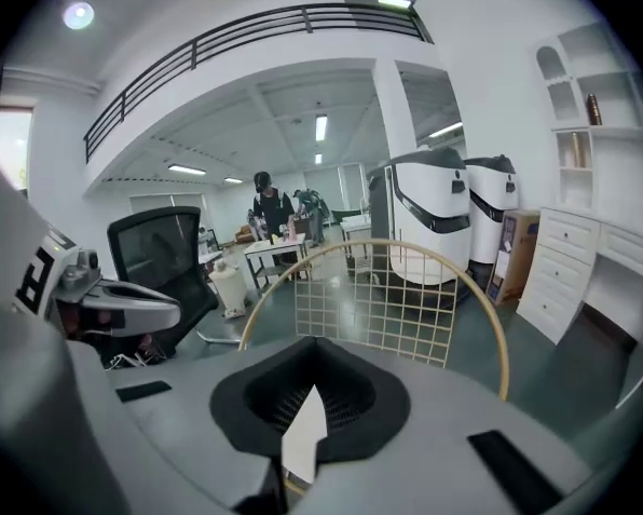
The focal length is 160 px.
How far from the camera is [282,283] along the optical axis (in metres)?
1.995

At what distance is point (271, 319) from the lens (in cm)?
133.4

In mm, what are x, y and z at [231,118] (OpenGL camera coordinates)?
(-1501, 2364, -2049)

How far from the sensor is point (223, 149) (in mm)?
3084

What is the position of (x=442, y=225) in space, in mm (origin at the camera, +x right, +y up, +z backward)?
(715, 191, -835)

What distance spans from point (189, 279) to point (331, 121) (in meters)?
3.939

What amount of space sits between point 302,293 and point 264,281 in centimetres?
85.1

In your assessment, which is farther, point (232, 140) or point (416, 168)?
point (232, 140)

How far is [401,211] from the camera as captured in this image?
985 mm

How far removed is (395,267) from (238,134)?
368.2cm

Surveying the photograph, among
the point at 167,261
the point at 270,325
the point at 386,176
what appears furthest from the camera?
the point at 270,325

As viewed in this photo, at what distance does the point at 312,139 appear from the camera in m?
3.877

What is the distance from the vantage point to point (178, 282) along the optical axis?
65.1cm

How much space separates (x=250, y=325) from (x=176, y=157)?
13.618 feet

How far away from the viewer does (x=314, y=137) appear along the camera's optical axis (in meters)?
3.752

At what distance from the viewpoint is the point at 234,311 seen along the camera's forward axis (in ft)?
4.434

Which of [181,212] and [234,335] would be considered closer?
[181,212]

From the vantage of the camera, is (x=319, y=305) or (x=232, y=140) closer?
(x=319, y=305)

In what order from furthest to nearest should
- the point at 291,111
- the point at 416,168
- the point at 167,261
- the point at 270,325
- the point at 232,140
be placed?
1. the point at 232,140
2. the point at 291,111
3. the point at 270,325
4. the point at 416,168
5. the point at 167,261

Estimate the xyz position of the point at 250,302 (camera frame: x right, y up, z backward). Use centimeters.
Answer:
(-74.3, -47.9, -160.5)

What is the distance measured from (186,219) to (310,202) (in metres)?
3.494

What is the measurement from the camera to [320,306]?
1384 millimetres

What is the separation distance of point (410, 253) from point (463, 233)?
0.397m
